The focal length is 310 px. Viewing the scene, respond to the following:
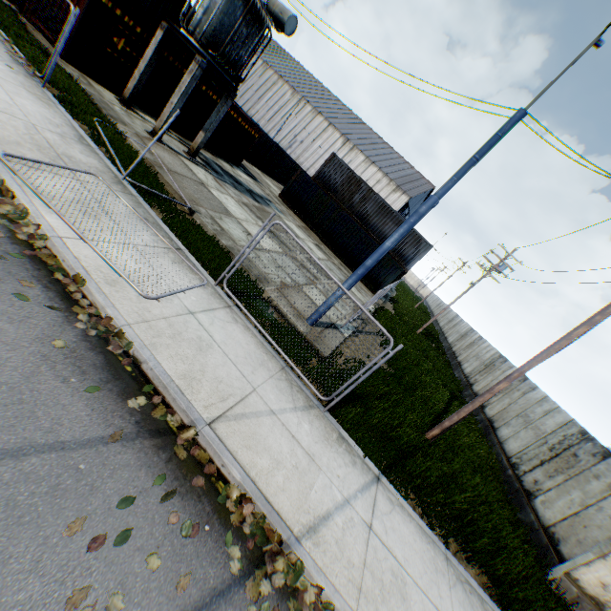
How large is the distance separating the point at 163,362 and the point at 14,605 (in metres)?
2.62

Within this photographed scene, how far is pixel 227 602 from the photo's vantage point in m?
3.07

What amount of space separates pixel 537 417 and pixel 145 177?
1784 cm

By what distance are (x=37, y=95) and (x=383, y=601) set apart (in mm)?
12761

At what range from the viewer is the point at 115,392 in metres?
3.83

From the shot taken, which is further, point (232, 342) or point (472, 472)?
point (472, 472)

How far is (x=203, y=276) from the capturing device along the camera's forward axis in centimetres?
713

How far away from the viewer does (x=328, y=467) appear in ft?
17.6

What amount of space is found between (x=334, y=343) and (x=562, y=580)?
844cm

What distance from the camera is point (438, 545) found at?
6.01 metres

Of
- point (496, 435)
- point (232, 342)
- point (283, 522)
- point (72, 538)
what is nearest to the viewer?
point (72, 538)

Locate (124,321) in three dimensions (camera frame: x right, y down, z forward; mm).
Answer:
(-2653, 231, 4480)

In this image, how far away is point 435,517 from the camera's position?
699cm

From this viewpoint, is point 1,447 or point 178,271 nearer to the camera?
point 1,447

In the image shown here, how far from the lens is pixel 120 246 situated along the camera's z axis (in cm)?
570

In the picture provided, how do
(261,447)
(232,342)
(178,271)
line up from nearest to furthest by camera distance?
(261,447), (232,342), (178,271)

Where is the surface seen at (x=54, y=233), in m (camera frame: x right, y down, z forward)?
(-3.91, -1.12, 4.76)

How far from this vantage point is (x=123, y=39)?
1223 cm

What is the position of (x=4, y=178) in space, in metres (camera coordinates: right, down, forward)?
(-4.83, -2.04, 4.89)

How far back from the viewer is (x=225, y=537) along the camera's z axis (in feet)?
11.5

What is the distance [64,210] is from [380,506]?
7.71m

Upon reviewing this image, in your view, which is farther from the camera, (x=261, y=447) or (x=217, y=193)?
(x=217, y=193)

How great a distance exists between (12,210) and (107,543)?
16.3 ft
